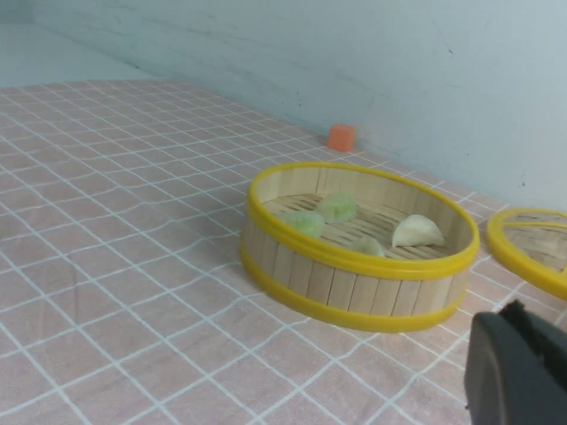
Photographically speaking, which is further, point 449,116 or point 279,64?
point 279,64

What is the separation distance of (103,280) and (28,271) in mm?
62

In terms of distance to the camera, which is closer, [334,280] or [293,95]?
[334,280]

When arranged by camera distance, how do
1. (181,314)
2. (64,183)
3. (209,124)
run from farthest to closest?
1. (209,124)
2. (64,183)
3. (181,314)

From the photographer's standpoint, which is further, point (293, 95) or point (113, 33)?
point (113, 33)

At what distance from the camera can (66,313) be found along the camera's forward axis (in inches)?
16.25

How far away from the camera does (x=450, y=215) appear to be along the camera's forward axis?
545mm

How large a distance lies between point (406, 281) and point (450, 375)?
7.8cm

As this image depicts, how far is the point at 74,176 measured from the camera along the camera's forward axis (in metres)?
0.654

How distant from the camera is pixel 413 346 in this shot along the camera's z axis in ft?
1.426

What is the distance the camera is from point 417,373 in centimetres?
40.2

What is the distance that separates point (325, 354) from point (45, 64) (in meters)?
1.031

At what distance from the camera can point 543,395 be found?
83 mm

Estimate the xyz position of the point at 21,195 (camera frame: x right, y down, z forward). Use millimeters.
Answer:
(-282, -18, 586)

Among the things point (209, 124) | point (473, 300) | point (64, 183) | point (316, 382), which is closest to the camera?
point (316, 382)

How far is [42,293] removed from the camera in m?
0.432

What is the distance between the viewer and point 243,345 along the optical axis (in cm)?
40.5

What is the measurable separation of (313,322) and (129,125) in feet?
1.811

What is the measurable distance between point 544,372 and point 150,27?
4.177 ft

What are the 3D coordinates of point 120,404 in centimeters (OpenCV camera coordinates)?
(-10.3, 12.1, 33.9)

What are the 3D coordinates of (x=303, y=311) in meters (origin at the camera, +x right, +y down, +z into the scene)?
(0.017, 0.083, 0.450)

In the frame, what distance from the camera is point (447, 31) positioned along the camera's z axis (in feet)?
2.520

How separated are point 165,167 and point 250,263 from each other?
0.939ft
